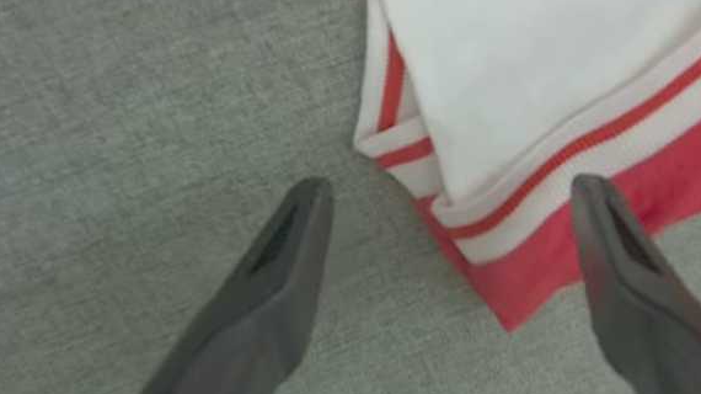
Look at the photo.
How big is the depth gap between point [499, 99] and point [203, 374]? 0.054 m
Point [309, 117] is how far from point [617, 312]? 0.072 m
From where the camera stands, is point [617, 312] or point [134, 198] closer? Point [617, 312]
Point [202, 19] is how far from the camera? 0.118 m
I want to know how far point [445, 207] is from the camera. 0.130 m
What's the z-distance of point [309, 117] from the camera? 0.125 m
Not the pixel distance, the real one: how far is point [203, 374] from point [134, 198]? 0.068 m
